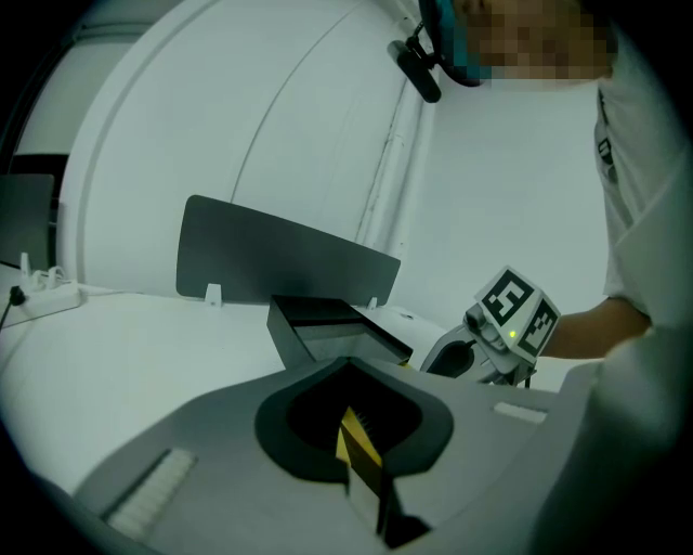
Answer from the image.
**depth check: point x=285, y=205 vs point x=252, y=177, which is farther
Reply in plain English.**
Point x=285, y=205 is deeper.

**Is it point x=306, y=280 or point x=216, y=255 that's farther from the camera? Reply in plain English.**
Point x=306, y=280 is deeper.

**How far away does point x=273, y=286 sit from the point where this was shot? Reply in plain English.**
Depth: 17.0 inches.

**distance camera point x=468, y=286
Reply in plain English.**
Around 27.4 inches.

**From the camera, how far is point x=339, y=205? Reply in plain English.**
Its depth is about 24.6 inches.

